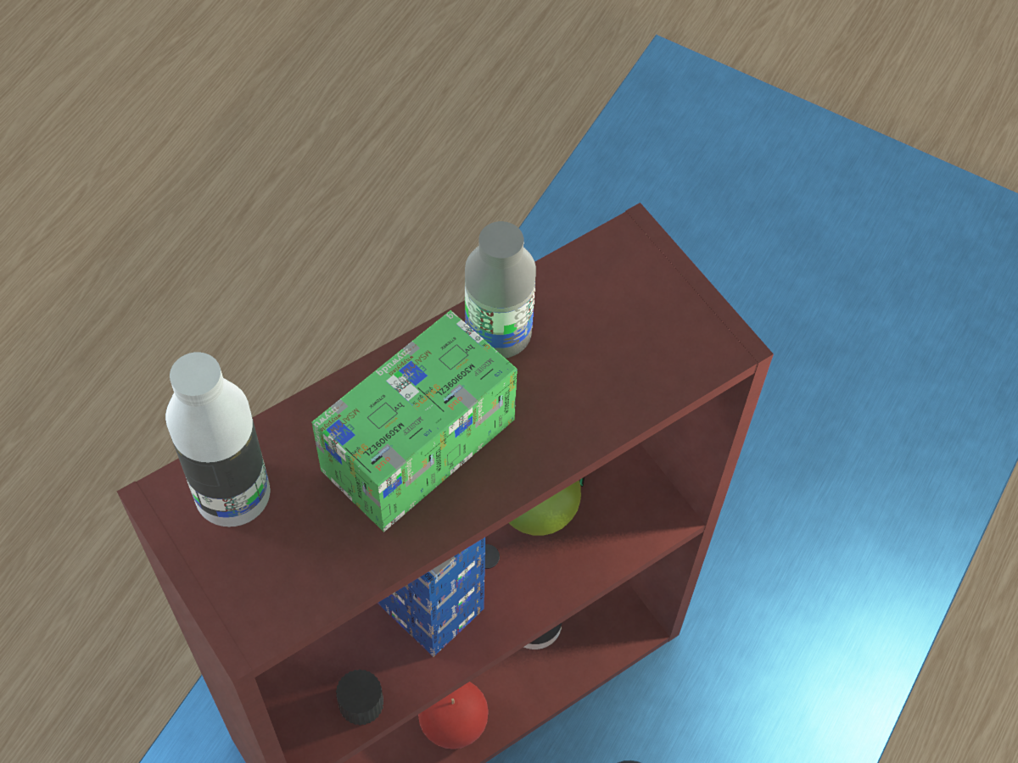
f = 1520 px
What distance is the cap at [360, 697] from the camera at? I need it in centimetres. 123.2 centimetres
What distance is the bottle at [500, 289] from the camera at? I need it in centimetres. 102.7 centimetres
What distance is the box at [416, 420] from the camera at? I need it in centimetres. 99.1 centimetres
